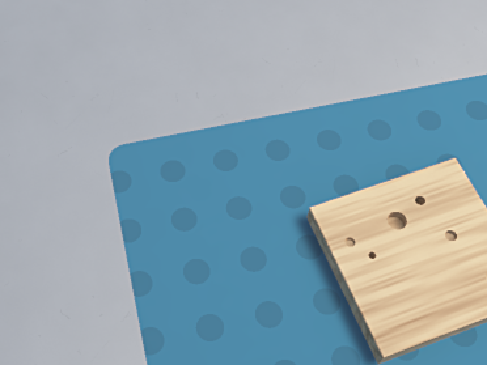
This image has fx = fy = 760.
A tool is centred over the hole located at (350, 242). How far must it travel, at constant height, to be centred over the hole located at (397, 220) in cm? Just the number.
3.4
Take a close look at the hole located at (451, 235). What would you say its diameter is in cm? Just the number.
0.7
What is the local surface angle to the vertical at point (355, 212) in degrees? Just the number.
90
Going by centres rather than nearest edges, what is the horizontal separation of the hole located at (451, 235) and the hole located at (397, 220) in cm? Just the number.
3.3
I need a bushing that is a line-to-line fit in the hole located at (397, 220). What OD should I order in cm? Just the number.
1.2
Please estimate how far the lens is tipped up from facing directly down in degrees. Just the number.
28
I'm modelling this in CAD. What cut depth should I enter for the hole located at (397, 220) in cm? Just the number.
0.8
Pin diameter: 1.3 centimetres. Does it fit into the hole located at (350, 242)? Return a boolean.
False
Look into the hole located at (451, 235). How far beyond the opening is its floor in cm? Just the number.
0.4
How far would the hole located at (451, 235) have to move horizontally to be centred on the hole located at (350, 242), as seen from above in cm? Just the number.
6.2
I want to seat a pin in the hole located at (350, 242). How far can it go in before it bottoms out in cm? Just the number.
0.4
